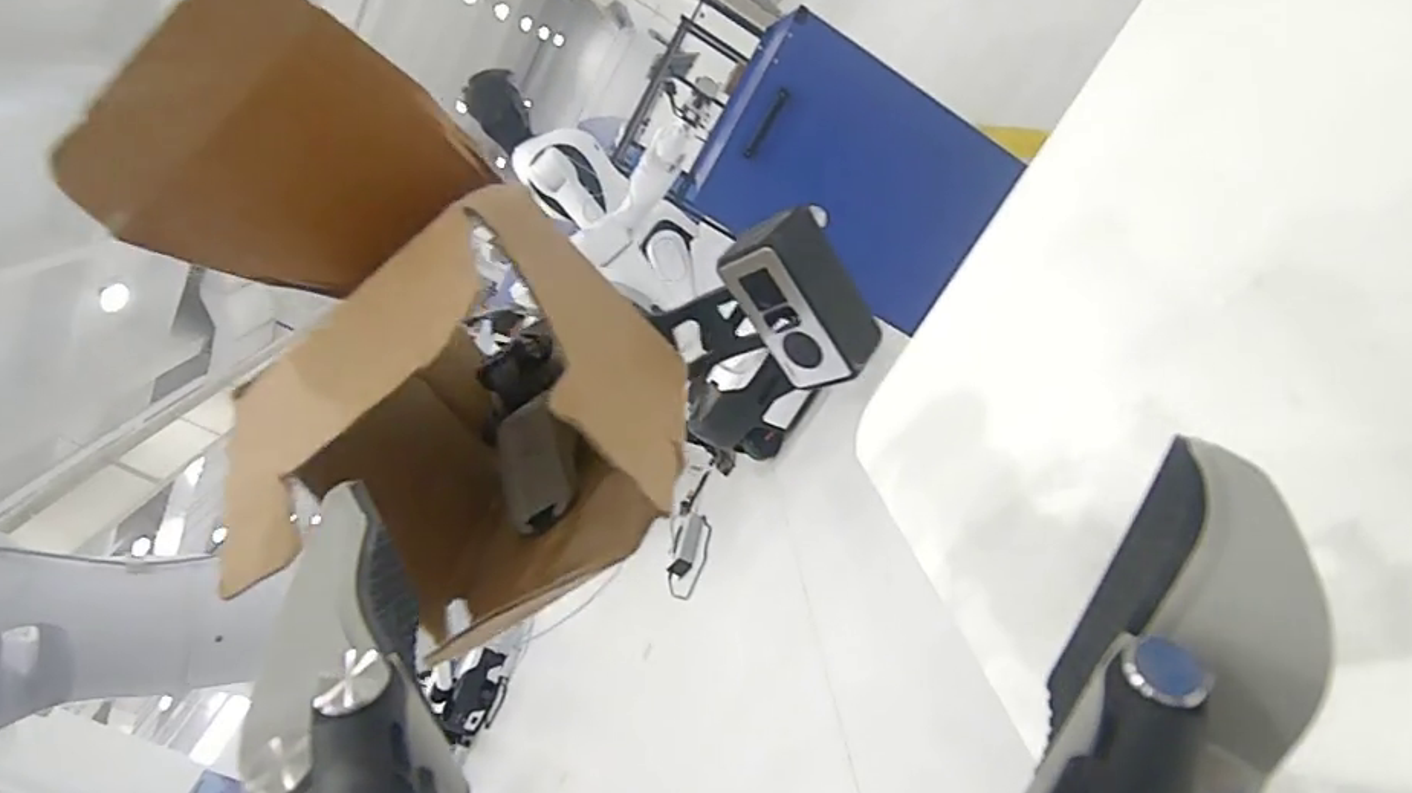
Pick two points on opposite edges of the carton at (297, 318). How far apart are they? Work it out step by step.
Actual size ≈ 16.2 cm
Opposite edges: (87, 113), (572, 585)
Apparent size = √((572 - 87)² + (585 - 113)²) = 677 px
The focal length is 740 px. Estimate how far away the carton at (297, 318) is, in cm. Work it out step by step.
Distance = focal length × actual size / apparent size = 740 × 16.2 / 677 = 17.7 cm
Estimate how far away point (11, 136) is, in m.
3.825
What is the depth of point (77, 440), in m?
5.263
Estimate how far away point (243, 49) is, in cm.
15.8
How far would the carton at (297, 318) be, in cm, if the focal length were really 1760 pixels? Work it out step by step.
Distance = focal length × actual size / apparent size = 1760 × 16.2 / 677 = 42.1 cm
